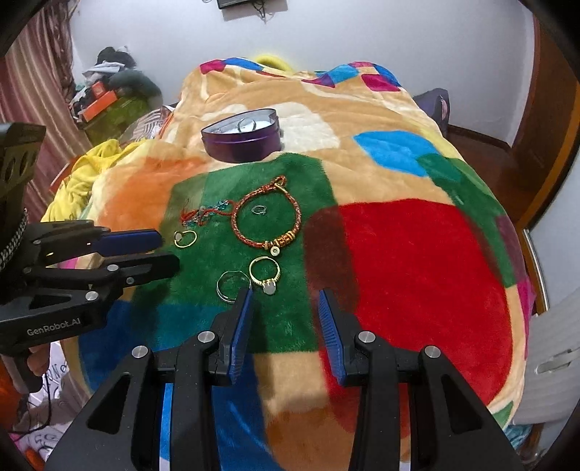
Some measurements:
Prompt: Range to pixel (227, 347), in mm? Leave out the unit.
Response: 70

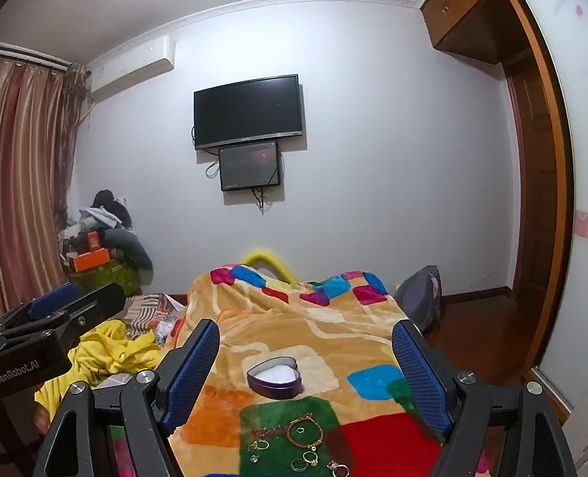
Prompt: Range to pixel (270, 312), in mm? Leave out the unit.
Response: 741

